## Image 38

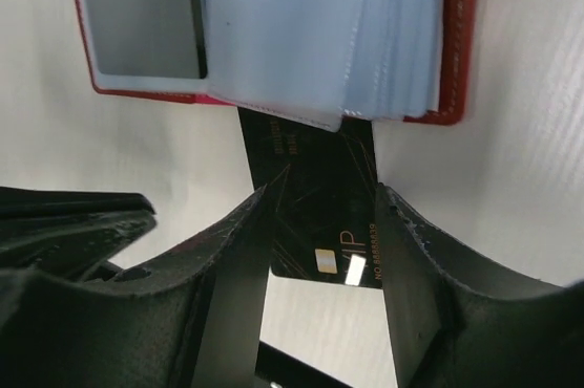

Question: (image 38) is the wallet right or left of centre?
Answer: left

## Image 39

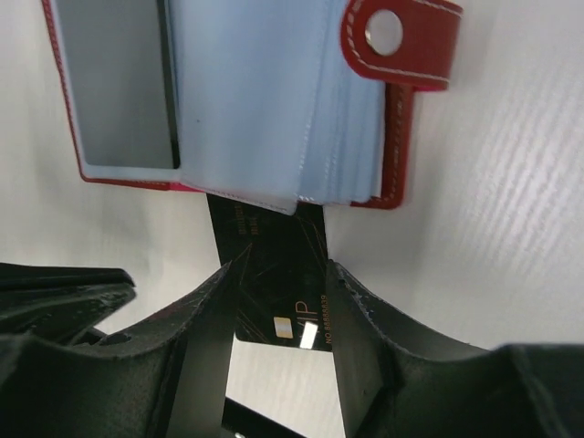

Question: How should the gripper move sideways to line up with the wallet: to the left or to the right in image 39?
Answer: left

